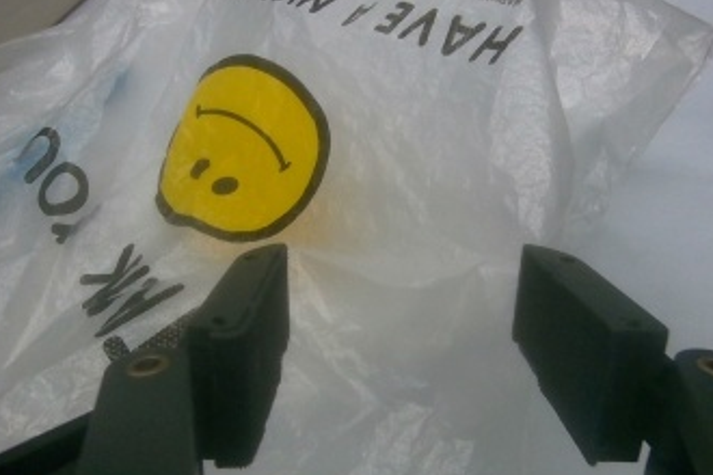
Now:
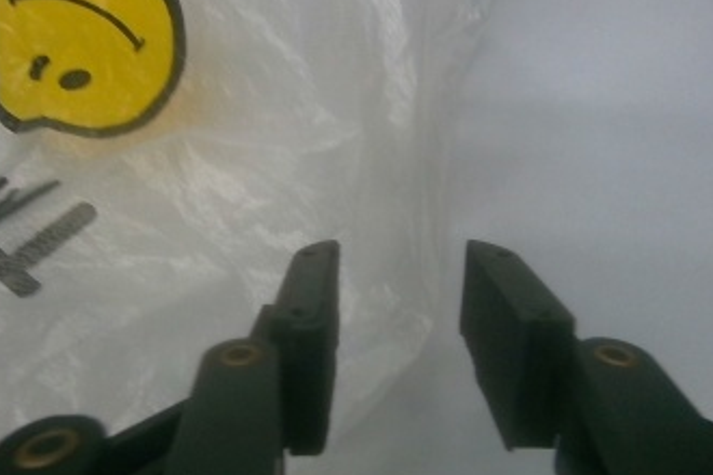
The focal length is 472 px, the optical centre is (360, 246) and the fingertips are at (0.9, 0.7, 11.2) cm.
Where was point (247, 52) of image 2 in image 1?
[375, 191]
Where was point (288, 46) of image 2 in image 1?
[414, 194]
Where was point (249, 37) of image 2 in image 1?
[381, 179]
